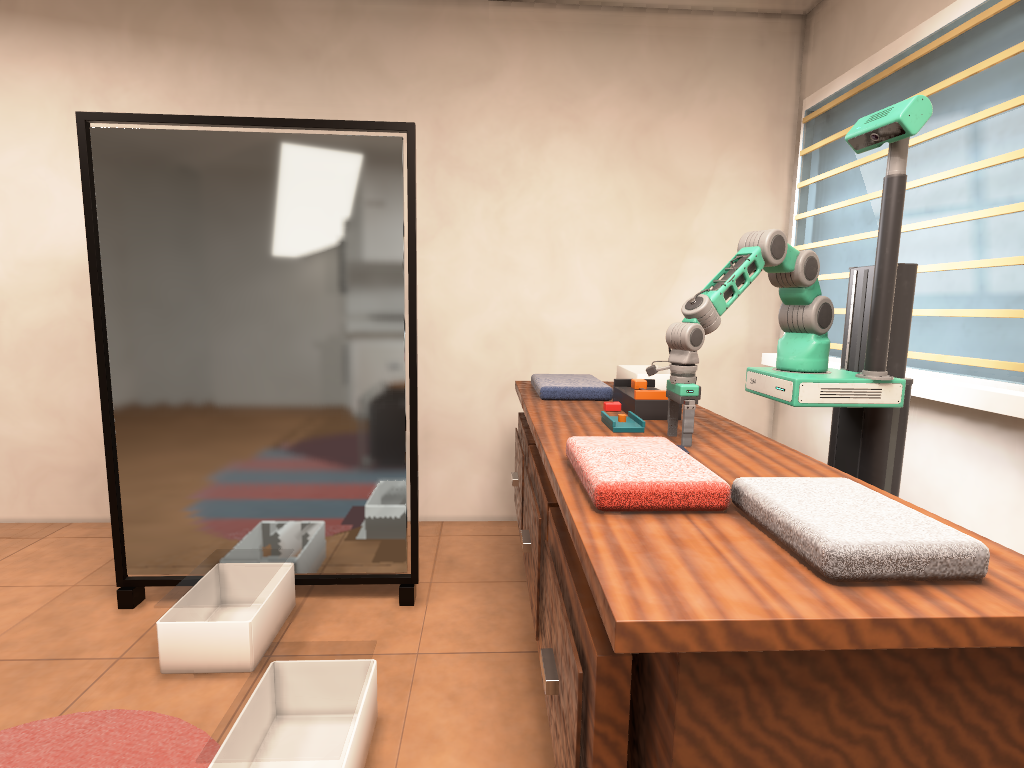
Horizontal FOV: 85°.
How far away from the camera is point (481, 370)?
300.6 cm

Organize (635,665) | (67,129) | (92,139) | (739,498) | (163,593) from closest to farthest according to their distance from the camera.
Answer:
1. (635,665)
2. (739,498)
3. (92,139)
4. (163,593)
5. (67,129)

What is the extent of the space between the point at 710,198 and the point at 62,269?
3367 mm

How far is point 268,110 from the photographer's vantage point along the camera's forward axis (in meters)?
2.772

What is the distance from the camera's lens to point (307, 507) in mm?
2177

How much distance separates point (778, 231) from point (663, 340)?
61.63 inches

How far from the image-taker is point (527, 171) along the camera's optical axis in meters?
2.875

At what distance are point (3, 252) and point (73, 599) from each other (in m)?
1.819

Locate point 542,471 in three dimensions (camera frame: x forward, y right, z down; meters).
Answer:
(1.627, 0.089, 0.256)

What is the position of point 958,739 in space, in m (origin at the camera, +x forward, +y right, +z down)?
(0.710, 0.571, 0.455)

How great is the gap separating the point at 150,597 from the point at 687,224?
9.964 ft

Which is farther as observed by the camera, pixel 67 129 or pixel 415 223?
pixel 67 129

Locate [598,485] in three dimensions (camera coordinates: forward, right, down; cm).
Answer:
(94.3, 14.7, 17.3)

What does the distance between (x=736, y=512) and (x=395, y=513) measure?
1.529m

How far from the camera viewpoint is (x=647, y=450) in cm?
115.4

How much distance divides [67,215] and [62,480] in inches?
54.65

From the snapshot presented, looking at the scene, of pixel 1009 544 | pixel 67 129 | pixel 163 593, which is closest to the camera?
pixel 1009 544

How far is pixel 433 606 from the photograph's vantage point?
222.9 cm

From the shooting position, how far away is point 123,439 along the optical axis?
6.906 ft

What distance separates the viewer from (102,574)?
8.023ft

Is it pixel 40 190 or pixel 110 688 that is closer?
pixel 110 688

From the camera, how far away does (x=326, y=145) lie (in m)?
1.996

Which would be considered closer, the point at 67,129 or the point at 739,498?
the point at 739,498
